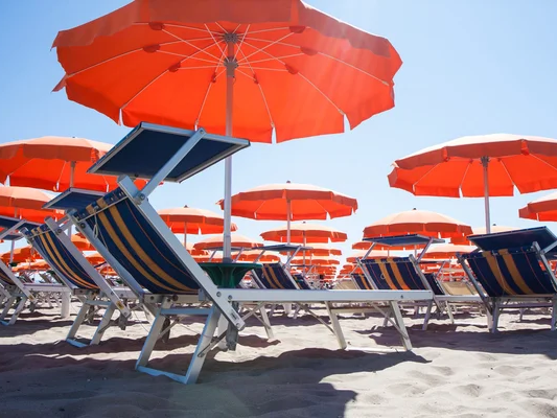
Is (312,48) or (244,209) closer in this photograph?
(312,48)

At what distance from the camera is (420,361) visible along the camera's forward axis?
3128mm

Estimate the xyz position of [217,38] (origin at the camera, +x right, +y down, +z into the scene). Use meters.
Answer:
(-0.55, -1.54, 4.51)

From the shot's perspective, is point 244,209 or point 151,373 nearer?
point 151,373

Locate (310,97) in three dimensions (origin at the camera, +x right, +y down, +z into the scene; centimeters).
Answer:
(34, -117, 524)

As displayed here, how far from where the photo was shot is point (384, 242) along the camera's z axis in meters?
5.50

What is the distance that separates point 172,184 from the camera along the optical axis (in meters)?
3.62

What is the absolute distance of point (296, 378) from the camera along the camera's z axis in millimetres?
2582

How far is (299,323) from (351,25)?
4064 millimetres

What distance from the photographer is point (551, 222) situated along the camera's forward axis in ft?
35.4

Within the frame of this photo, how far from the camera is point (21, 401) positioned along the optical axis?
1.98m

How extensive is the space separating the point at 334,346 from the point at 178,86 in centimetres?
307

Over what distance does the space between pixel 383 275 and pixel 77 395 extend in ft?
14.4

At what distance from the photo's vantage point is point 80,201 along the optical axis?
344 centimetres

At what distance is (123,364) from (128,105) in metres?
3.06

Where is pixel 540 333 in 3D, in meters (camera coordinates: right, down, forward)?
(2.47, 1.18, 4.64)

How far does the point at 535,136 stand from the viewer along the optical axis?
5911mm

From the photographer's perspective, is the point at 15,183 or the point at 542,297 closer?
the point at 542,297

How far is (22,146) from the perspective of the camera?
19.0 ft

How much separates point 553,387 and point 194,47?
393 cm

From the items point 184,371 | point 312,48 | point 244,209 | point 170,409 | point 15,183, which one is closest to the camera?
point 170,409

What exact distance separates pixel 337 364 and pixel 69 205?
213 cm

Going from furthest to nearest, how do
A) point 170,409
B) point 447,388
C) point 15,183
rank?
point 15,183, point 447,388, point 170,409
